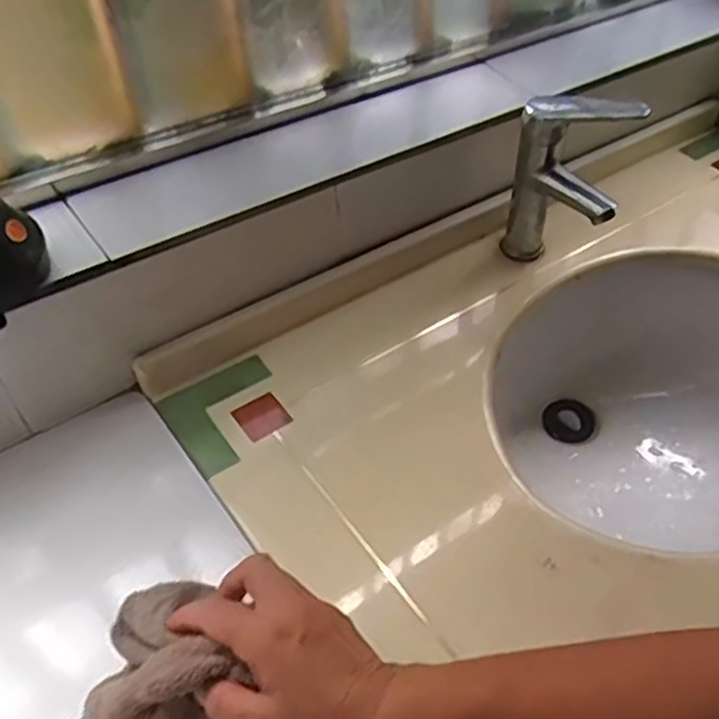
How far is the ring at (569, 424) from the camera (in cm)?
87.8
